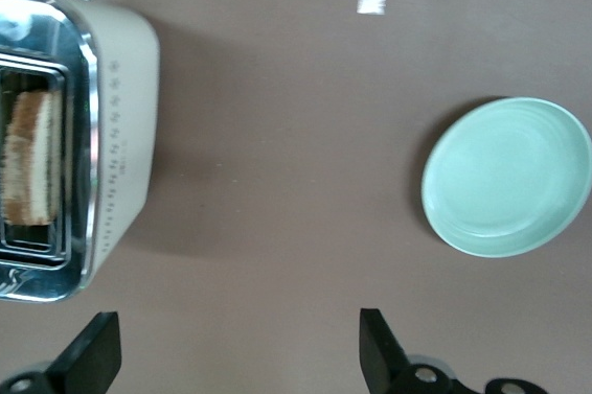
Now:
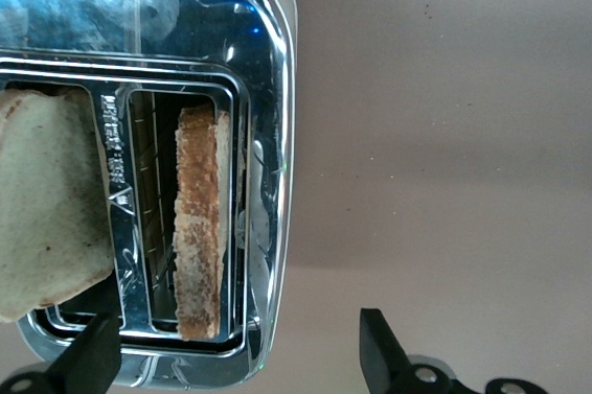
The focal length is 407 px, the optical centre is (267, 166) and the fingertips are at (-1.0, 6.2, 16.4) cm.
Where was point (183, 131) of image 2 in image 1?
[26, 92]
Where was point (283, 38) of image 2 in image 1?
[96, 49]
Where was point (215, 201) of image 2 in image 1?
[34, 130]
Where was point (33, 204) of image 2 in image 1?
out of view
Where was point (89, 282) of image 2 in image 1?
out of view
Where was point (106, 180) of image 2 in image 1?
out of view
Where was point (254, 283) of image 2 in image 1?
[75, 211]
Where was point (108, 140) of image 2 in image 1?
out of view
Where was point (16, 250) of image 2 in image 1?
out of view
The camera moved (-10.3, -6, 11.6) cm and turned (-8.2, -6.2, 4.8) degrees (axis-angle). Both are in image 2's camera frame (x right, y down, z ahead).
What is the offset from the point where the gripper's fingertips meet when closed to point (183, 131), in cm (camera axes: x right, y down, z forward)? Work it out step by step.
In image 1: (26, 92)
Lens distortion: small
With the camera's turn undone = (26, 92) rotated by (8.2, 6.2, -4.8) degrees = (68, 54)
Shift in x = 68 - 183 = -115 px
Pixels from centre = 68 - 267 = -199 px
Depth = (focal length × move right - pixels from centre × move ahead) / shift = (407 × (-10.3) - (-199) × 11.6) / (-115) = (-4192.1 - (-2308.4)) / (-115) = -1883.7 / (-115) = 16.4 cm
Right of the camera = (x - centre x) × depth / focal length = (183 - 267) × 16.4 / 407 = -3.4 cm
Down from the camera = (y - centre y) × depth / focal length = (131 - 166) × 16.4 / 407 = -1.4 cm
Offset = (right, down, depth) - fingertips = (-3.4, -1.4, 16.4) - (-1.0, 6.2, 16.4) = (-2.4, -7.6, 0.0) cm
Is that point where the fingertips would close? no
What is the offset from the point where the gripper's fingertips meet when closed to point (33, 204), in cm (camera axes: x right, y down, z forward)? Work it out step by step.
In image 1: out of view, so can't triangulate
Depth by eye ≈ 16.8 cm
Right of the camera = (x - centre x) × depth / focal length = (33 - 267) × 16.8 / 407 = -9.7 cm
Down from the camera = (y - centre y) × depth / focal length = (204 - 166) × 16.8 / 407 = 1.6 cm
Offset = (right, down, depth) - fingertips = (-9.7, 1.6, 16.8) - (-1.0, 6.2, 16.4) = (-8.7, -4.6, 0.4) cm
Is that point where the fingertips would close? no
